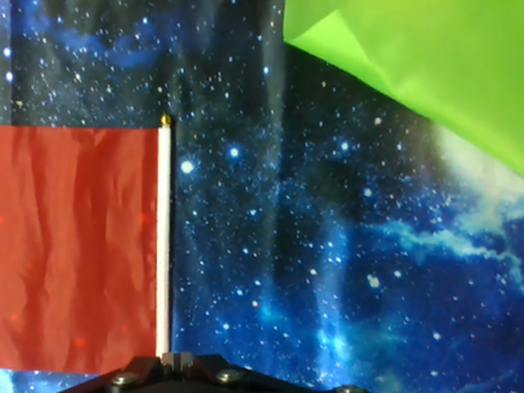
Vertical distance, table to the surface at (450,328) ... 0.0 cm
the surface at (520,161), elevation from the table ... 1.7 cm
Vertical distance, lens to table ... 42.2 cm
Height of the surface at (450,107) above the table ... 2.4 cm
